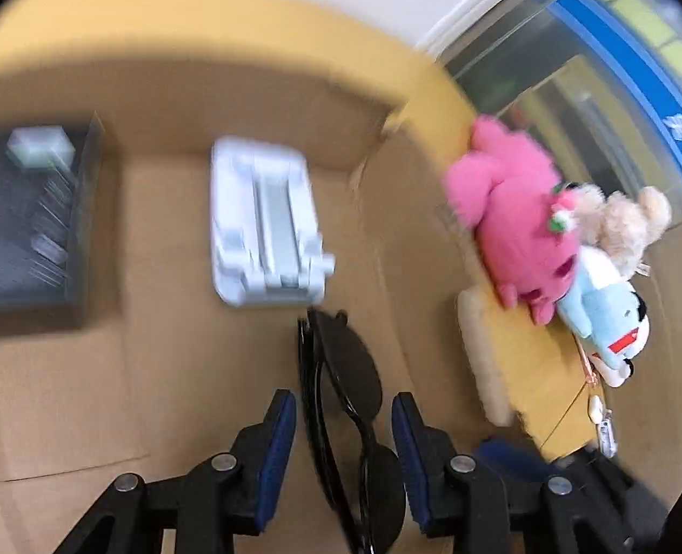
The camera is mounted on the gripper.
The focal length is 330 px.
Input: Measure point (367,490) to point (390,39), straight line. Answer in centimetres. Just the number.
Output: 73.9
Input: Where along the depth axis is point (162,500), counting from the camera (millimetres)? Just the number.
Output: 57
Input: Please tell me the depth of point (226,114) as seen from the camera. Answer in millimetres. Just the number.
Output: 172
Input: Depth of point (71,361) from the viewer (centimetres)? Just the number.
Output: 11.0
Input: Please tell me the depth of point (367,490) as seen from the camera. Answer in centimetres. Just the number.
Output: 12.1
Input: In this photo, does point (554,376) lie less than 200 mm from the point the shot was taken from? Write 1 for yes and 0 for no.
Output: 0
